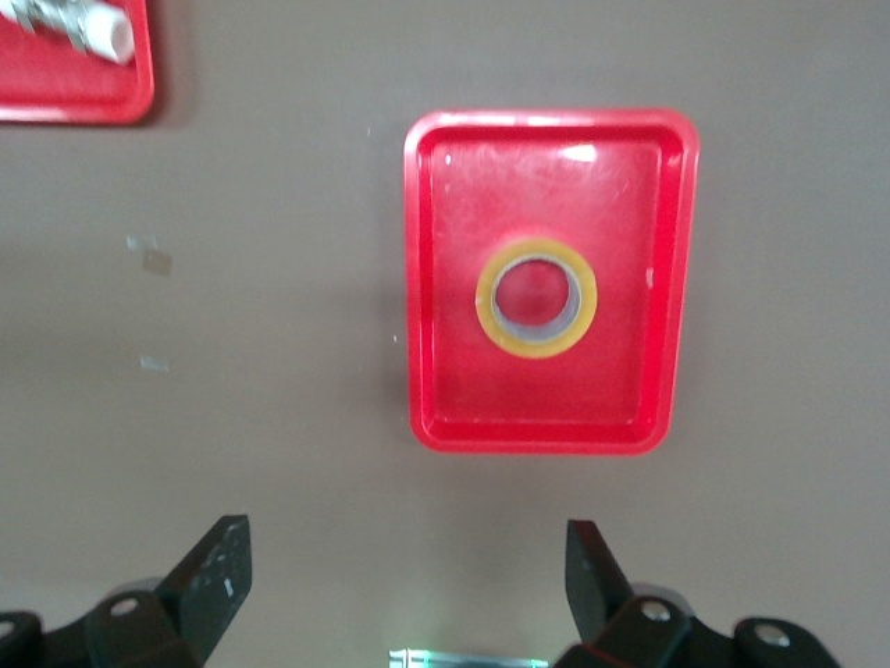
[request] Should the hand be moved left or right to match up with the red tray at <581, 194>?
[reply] right
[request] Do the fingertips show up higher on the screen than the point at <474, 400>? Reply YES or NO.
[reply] NO
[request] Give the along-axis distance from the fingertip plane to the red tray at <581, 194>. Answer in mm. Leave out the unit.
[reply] 372
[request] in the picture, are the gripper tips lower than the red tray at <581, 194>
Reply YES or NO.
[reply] YES
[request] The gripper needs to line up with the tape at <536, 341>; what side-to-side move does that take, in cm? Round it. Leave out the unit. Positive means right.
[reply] 10
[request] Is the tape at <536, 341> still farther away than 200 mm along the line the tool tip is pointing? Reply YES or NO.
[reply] YES
